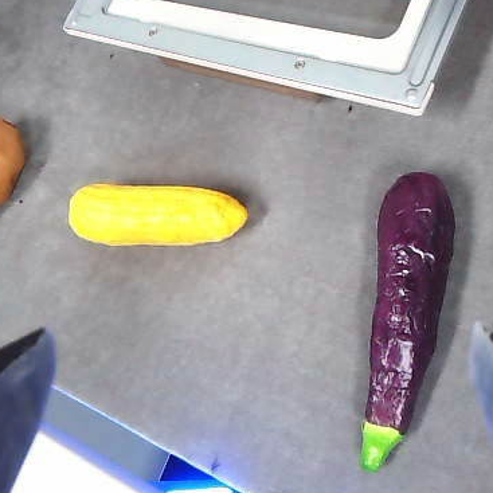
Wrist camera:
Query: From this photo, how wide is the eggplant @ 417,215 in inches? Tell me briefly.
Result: Maybe 1.4 inches.
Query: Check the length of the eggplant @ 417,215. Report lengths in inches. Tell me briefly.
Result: About 5.9 inches.
